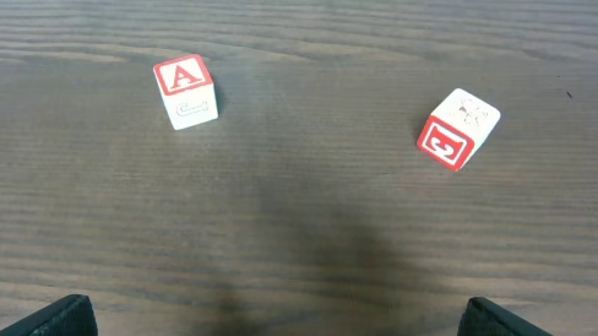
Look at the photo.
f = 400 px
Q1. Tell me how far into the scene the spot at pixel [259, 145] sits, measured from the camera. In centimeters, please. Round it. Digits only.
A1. 25

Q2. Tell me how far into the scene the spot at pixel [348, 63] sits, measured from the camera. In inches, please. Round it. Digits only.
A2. 12

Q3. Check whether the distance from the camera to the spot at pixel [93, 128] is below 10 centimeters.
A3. no

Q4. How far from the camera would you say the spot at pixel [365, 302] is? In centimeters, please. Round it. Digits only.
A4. 20

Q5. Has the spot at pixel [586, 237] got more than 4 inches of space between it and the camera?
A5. yes

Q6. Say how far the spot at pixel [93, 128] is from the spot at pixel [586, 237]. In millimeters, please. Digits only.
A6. 296

